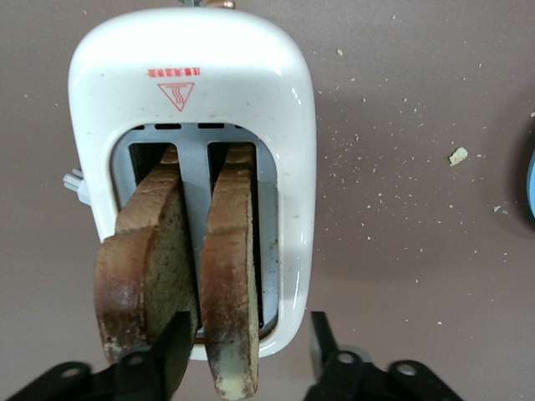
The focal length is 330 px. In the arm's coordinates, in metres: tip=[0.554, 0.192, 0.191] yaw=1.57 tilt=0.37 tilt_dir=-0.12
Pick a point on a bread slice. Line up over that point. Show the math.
Bread slice: at (230, 276)
Where the gripper would land: (249, 326)
Gap right in the image ~ -0.003 m
Gap up in the image ~ 0.049 m
Image right, in the arm's axes = (cos(yaw), sin(yaw)) = (cos(1.57), sin(1.57)) = (0.001, 1.000)
Image up, in the arm's axes = (-sin(yaw), cos(yaw)) = (-1.000, 0.001)
Move = gap right * image right + gap up * image up = -0.003 * (0.001, 1.000) + 0.049 * (-1.000, 0.001) = (-0.049, -0.003) m
Goal = tip + move = (0.554, 0.192) + (-0.049, -0.003) = (0.505, 0.189) m
Distance to move = sqrt((-0.049)**2 + (-0.003)**2) = 0.049 m
Lined up before moving (within 0.02 m)? 0.049 >= 0.02, so no
